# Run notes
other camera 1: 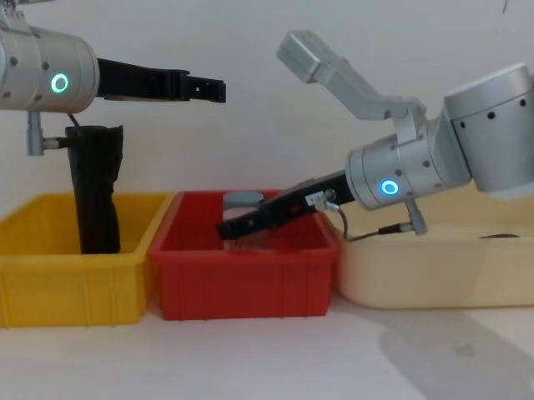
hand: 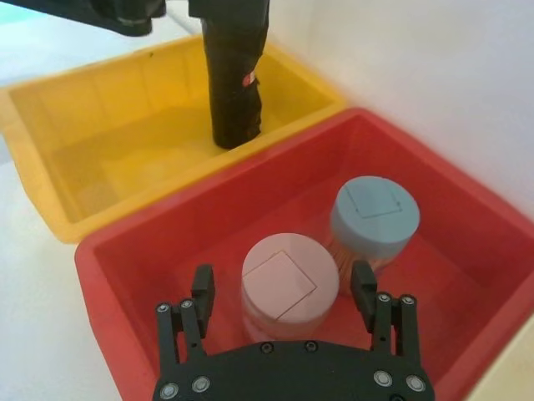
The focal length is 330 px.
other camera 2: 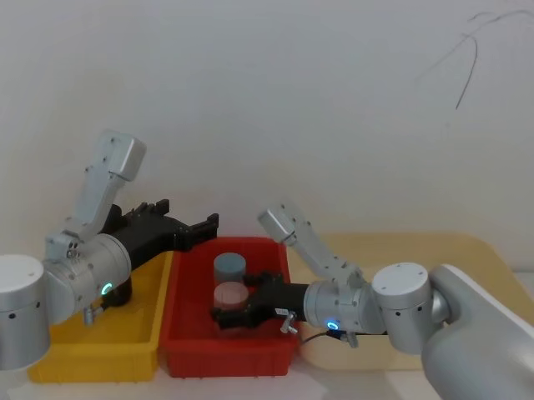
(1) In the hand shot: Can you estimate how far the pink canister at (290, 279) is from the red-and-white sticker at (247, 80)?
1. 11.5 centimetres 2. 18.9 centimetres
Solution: 2.
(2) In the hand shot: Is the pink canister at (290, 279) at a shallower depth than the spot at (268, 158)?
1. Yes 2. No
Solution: 1.
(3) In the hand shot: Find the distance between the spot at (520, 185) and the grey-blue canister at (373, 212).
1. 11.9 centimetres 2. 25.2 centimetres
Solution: 1.
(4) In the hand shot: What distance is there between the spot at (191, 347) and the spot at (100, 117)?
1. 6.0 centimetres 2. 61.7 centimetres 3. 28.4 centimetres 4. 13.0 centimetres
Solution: 3.
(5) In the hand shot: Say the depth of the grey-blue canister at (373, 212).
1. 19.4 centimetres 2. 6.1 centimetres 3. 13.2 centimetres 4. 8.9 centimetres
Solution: 1.
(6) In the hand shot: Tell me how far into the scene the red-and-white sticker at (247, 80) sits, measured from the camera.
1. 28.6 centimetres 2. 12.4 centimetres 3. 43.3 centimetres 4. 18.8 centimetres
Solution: 1.
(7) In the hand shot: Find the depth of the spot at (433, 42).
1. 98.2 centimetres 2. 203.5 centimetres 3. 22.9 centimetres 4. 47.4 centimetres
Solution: 3.
